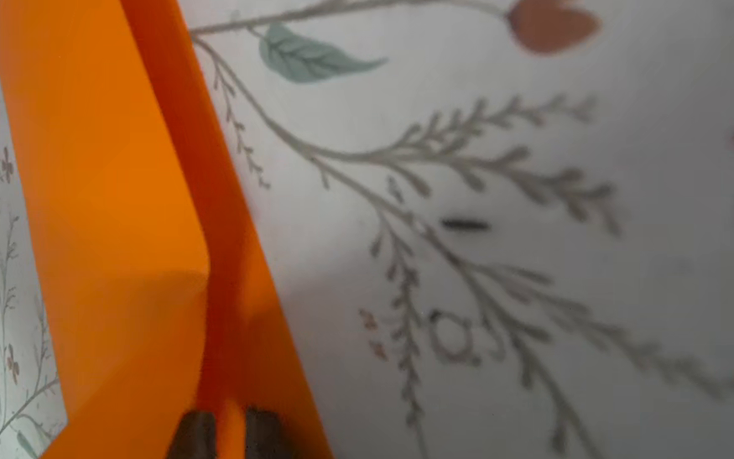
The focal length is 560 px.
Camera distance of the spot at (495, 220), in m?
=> 0.068
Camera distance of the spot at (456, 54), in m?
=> 0.066
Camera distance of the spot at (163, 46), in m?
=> 0.101
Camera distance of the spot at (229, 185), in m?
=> 0.096
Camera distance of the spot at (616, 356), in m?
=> 0.064
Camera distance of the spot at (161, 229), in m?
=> 0.109
